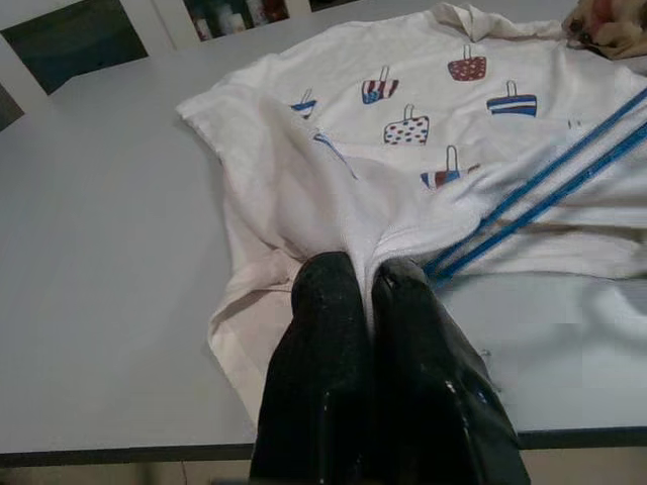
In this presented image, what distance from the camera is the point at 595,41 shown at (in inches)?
13.61

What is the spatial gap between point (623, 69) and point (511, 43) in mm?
122

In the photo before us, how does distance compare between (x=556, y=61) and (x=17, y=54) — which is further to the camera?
(x=17, y=54)

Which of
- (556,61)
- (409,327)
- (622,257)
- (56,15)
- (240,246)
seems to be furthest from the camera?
(56,15)

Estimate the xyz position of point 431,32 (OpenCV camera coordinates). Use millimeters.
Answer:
(126, -249, 476)

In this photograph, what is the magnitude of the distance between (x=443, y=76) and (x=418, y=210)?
0.29m

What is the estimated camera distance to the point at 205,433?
186 millimetres

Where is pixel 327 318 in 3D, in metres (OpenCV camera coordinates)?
(0.000, 0.012, 0.067)

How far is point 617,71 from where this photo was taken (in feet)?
1.01

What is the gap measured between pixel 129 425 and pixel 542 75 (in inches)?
15.23

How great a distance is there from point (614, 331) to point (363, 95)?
303 mm

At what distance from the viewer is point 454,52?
1.374 ft

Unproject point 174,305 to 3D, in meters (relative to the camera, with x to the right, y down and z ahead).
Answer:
(-0.092, 0.038, 0.251)

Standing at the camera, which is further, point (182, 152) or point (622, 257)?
point (182, 152)

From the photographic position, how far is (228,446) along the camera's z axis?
0.569 ft

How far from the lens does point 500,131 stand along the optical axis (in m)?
0.29

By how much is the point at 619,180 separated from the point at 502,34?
0.29m

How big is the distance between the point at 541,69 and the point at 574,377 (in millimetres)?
287

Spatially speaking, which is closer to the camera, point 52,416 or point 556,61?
point 52,416

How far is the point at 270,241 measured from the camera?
25.0 cm

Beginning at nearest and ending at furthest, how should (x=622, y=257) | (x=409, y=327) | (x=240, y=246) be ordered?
(x=409, y=327) → (x=622, y=257) → (x=240, y=246)

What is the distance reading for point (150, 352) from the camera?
0.23 metres

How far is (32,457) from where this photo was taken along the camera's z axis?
202 millimetres
